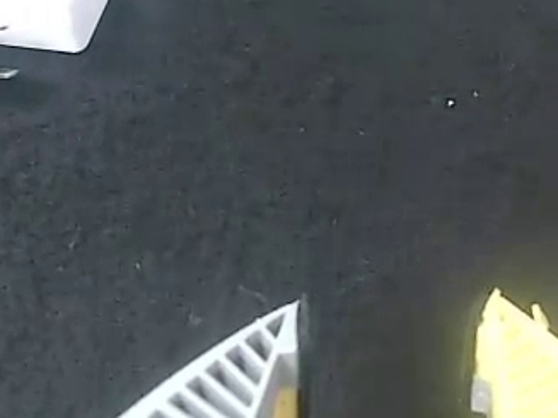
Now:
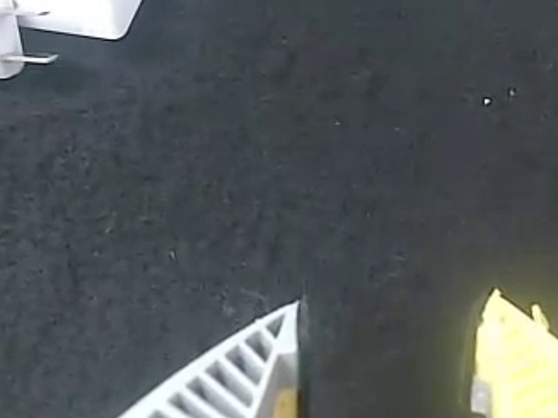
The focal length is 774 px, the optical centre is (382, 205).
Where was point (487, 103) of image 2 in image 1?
[450, 105]
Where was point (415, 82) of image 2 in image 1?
[379, 87]
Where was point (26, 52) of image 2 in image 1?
out of view
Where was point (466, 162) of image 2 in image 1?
[432, 165]
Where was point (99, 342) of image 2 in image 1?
[65, 357]
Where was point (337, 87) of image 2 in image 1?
[301, 94]
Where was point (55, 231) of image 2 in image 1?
[18, 247]
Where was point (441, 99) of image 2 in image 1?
[405, 103]
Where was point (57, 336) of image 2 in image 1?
[21, 353]
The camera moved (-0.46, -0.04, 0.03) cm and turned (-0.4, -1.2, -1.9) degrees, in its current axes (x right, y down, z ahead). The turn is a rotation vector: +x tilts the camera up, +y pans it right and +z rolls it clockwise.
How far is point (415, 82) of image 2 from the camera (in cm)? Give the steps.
Match in image 1: (379, 87)
Lens distortion: small
With the camera's turn undone = (379, 87) rotated by (0.4, 1.2, 1.9) degrees = (399, 82)
Disparity in x = 399 - 415 = -16 px
Pixels from centre = 399 - 382 = 17 px
Depth = (focal length · move right - pixels from centre · move ahead) / disparity = (774 · (-0.46) - 17 · 0.03) / (-16) = (-356.04 - 0.51) / (-16) = -356.55 / (-16) = 22.3 cm
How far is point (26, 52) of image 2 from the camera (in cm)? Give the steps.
Match in image 1: out of view, so can't triangulate
Estimated depth ≈ 22.9 cm
